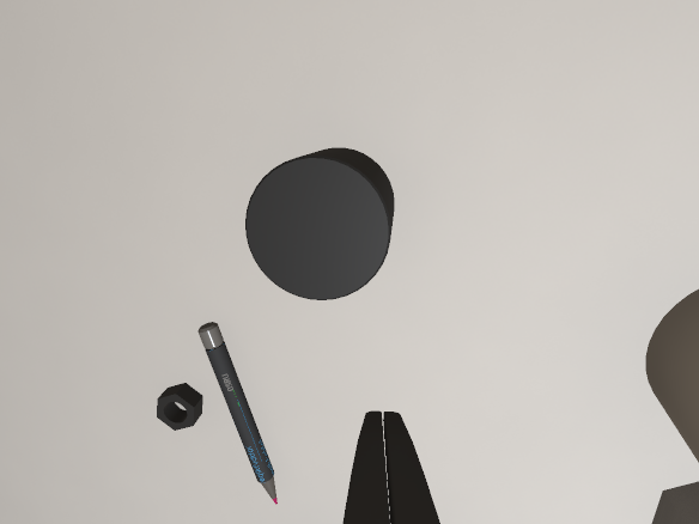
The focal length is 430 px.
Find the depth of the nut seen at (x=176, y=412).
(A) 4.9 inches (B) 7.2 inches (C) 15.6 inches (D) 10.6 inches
(B)
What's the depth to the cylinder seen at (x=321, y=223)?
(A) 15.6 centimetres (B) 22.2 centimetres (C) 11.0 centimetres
(C)
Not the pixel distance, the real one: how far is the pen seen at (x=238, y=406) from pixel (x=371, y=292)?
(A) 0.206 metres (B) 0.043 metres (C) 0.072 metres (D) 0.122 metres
(C)
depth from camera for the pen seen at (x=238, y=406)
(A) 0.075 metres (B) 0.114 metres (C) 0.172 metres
(C)
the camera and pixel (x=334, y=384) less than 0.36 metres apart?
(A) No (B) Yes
(B)
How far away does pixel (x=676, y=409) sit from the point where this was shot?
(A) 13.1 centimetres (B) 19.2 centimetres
(A)
